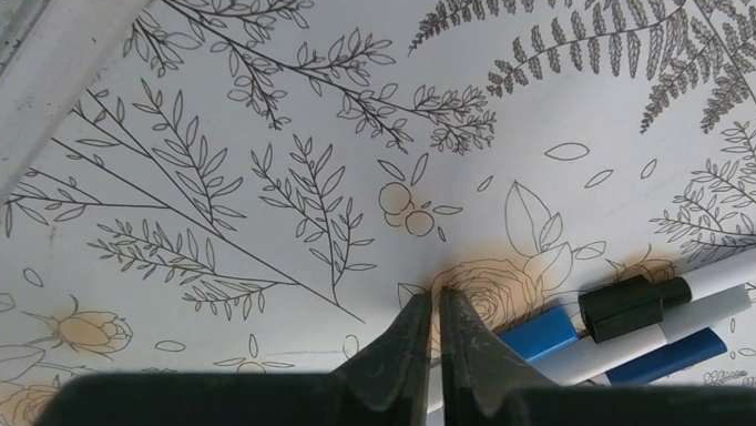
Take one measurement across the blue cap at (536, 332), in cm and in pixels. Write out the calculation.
Real size ≈ 1.1 cm
Edges: (531, 321), (547, 353)
Size in the image = √((547 - 531)² + (353 - 321)²) = 36 px
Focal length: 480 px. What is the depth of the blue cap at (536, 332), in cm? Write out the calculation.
Depth = focal length × real size / size in the image = 480 × 1.1 / 36 = 14.7 cm
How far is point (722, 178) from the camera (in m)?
0.14
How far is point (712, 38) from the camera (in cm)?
12.2
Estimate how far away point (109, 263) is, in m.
0.13
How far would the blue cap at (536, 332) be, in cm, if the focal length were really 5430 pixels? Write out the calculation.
Depth = focal length × real size / size in the image = 5430 × 1.1 / 36 = 165.9 cm
